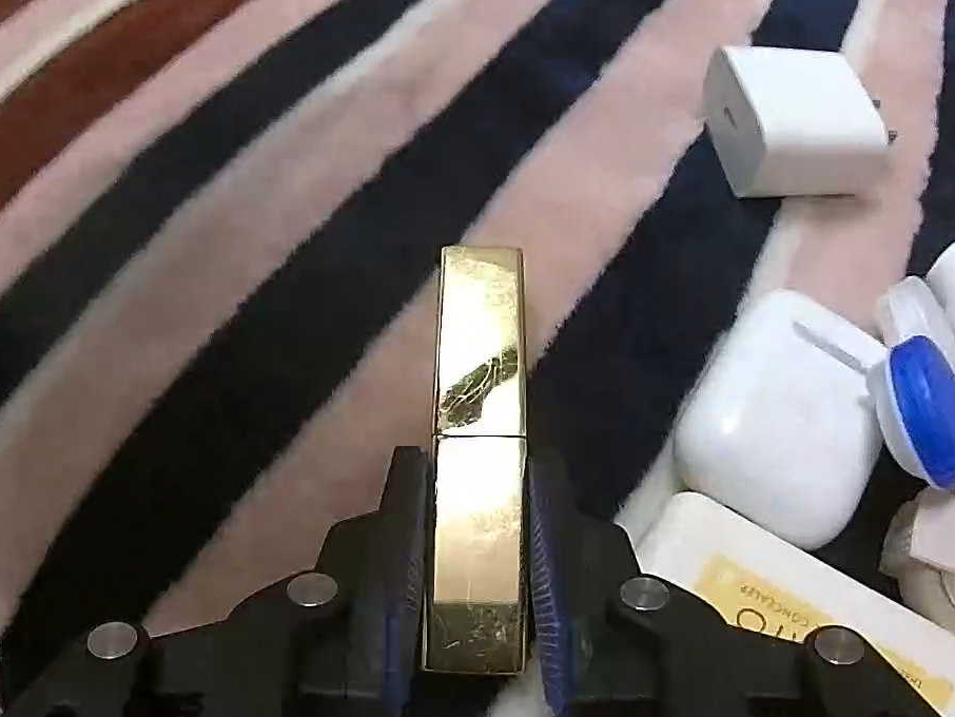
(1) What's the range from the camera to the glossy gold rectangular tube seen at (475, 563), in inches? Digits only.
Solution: 4.3
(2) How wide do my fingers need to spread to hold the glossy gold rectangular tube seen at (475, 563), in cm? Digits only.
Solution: 1.7
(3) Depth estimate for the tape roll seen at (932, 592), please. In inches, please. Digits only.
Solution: 3.8
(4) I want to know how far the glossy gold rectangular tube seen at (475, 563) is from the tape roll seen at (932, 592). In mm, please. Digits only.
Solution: 94
